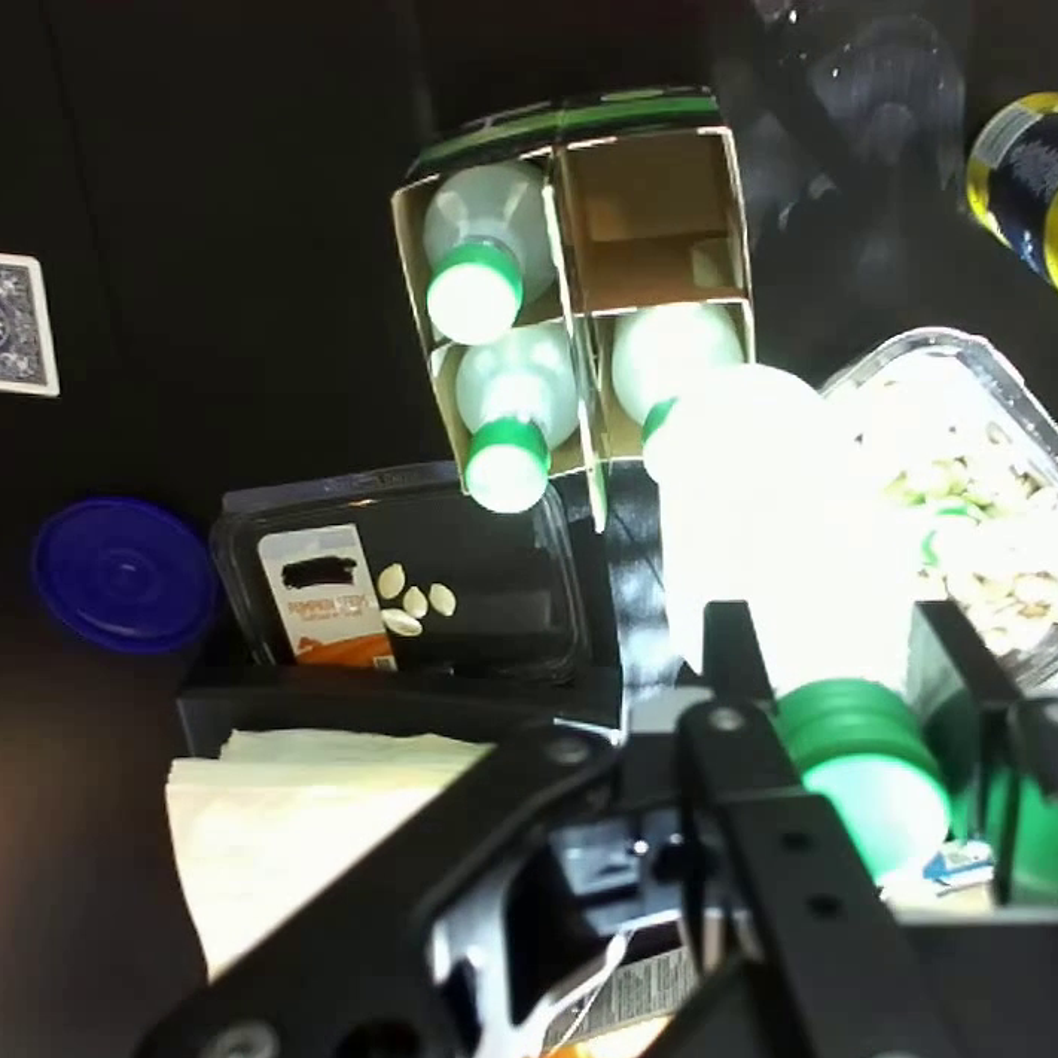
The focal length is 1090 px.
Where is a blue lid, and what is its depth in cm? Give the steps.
Position in the image: (125, 575)
Edge pixels: (33, 576), (216, 576)
Apparent size = 216 − 33 = 183 px
True size ≈ 9.2 cm
Distance from the camera = focal length × true size / apparent size = 1090 × 9.2 / 183 = 54.8 cm
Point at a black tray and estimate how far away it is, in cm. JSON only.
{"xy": [484, 582], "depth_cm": 54.4}
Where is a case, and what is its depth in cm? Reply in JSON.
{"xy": [656, 186], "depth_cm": 36.2}
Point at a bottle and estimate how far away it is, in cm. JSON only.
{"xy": [774, 521], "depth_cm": 19.5}
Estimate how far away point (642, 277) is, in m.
0.370
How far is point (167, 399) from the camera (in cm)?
50.2
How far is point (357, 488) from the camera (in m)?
0.516
